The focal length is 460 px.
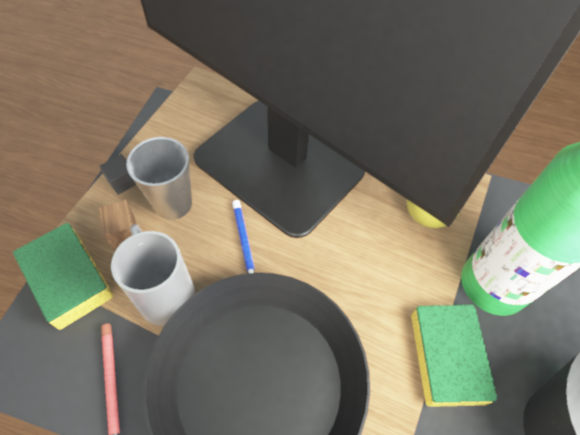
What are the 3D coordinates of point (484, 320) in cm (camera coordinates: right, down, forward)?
(24.4, 13.0, 57.5)

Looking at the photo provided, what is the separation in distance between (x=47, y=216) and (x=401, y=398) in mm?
1341

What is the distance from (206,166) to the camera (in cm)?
67.0

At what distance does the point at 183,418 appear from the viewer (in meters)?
0.50

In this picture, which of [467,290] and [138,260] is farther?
[467,290]

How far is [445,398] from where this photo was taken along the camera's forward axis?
0.50 meters

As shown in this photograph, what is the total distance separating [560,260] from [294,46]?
0.34 metres

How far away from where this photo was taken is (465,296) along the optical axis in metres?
0.59

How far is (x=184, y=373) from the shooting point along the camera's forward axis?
0.53m

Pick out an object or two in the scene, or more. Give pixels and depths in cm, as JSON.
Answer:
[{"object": "pen", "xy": [243, 236], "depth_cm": 61.3}, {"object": "monitor", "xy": [368, 80], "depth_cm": 44.2}, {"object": "block", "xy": [116, 223], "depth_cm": 58.1}]

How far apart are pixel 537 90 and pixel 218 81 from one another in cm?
55.1

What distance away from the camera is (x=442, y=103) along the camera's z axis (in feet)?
1.31

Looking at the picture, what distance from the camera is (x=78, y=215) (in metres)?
0.63

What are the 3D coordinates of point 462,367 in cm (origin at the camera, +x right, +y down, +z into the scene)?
(19.3, 16.8, 51.4)

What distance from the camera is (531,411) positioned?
494 millimetres

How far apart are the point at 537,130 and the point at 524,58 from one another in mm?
1622
